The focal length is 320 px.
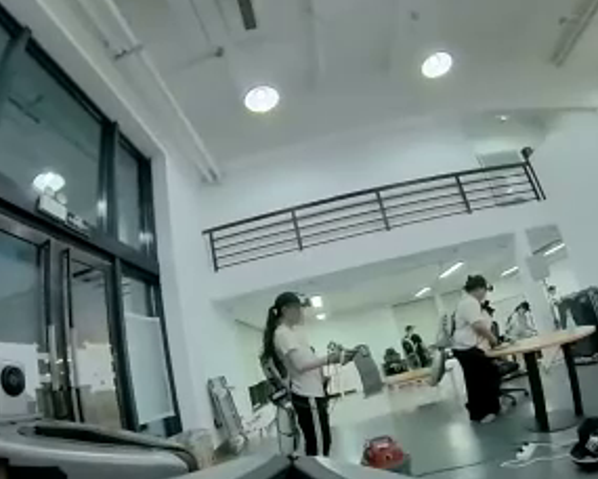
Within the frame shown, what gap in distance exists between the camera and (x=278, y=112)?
6143 mm

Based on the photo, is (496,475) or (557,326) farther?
(557,326)

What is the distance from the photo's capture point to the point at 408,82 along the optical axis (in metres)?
6.154

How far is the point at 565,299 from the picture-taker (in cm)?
402.5

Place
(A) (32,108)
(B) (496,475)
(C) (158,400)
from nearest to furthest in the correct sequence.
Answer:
(B) (496,475) < (A) (32,108) < (C) (158,400)

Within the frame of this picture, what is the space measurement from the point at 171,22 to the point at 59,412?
4.868 meters

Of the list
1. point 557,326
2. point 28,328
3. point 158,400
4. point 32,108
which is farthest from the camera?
point 557,326

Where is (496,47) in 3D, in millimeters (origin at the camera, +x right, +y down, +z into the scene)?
(3803, -3922, 5452)

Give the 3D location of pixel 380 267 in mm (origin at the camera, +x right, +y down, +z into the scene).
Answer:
(1401, 459, 5346)

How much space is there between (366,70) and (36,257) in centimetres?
604.8

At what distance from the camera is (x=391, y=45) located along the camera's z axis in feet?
17.781

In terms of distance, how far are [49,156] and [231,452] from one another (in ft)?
13.679

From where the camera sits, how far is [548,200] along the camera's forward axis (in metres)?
4.999

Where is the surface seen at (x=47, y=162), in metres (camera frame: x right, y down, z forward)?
(-2.447, -0.857, 2.677)

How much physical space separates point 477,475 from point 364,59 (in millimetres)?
6360

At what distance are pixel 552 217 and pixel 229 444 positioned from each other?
656.4 cm

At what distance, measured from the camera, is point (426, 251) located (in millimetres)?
5021

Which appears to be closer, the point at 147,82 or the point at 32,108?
the point at 32,108

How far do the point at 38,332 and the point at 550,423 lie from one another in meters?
4.355

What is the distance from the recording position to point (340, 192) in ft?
18.580

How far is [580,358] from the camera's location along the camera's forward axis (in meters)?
3.743

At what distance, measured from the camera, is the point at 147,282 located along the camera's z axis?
4011 mm

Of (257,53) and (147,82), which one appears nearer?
(147,82)
